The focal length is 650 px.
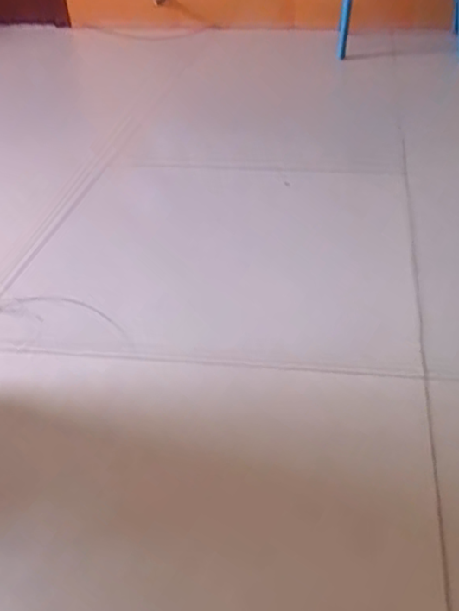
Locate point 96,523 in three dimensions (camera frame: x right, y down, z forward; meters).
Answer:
(-0.128, 0.212, 0.630)

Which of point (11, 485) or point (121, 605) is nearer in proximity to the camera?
point (121, 605)

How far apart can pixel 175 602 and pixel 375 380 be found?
346mm

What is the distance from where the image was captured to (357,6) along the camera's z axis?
190.8 cm

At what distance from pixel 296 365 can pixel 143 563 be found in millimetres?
309

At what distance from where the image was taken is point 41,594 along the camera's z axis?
57.2 centimetres

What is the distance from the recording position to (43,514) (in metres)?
0.645

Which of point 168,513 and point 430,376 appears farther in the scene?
point 430,376

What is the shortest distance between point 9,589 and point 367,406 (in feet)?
1.356

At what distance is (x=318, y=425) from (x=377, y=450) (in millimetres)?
72

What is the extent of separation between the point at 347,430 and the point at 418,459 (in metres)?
0.084

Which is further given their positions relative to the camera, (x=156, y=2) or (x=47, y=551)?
(x=156, y=2)

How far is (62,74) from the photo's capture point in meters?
2.123

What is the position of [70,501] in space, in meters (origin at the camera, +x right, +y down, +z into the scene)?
(-0.158, 0.198, 0.654)

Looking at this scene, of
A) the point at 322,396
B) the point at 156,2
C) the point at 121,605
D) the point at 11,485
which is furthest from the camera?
the point at 156,2

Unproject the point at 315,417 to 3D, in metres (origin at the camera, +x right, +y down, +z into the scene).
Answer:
(0.098, 0.129, 0.733)

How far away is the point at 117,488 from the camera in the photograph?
66.1 centimetres

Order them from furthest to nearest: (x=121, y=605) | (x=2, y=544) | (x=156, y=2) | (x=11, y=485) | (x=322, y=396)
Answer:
(x=156, y=2)
(x=322, y=396)
(x=11, y=485)
(x=2, y=544)
(x=121, y=605)

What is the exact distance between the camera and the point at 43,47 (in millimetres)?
2107

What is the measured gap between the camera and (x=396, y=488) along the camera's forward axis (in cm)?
64.7

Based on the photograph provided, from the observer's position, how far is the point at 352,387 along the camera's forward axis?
2.505 ft

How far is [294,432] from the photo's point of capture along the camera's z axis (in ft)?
2.365

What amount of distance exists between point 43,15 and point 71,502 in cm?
183.3
